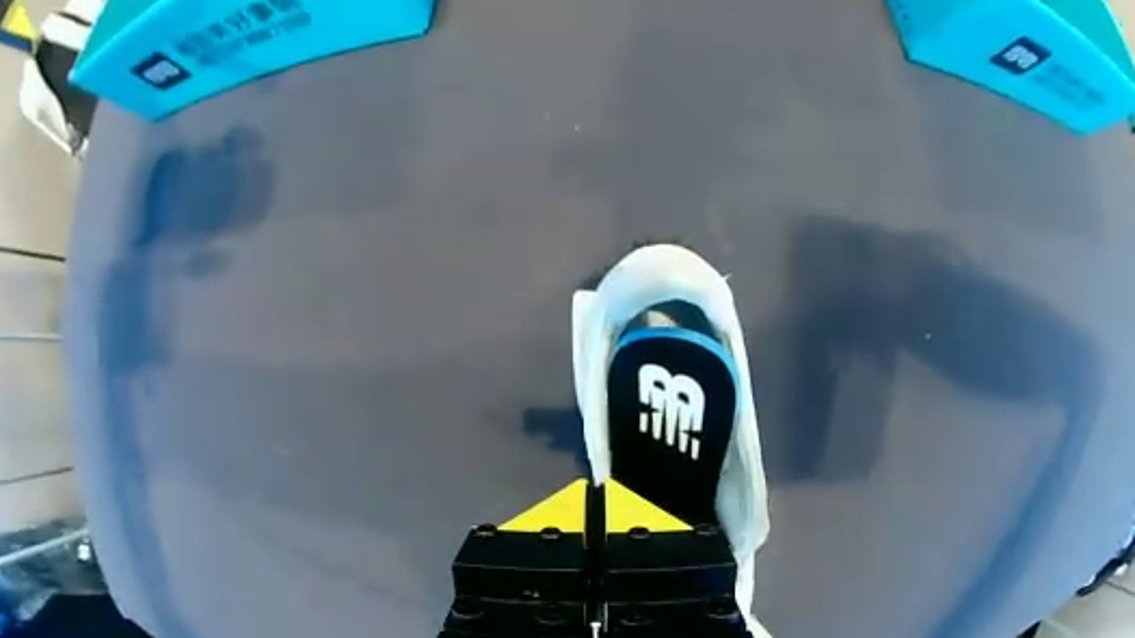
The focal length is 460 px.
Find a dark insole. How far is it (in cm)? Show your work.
Position in the image: (669, 383)
Edges: (610, 427), (731, 427)
Apparent size = 731 − 610 = 121 px
Physical size ≈ 5.3 cm
Depth = focal length × physical size ÷ apparent size = 460 × 5.3 ÷ 121 = 20.1 cm
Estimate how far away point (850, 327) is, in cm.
28.1
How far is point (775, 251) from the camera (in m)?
0.28
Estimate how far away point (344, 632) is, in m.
0.27
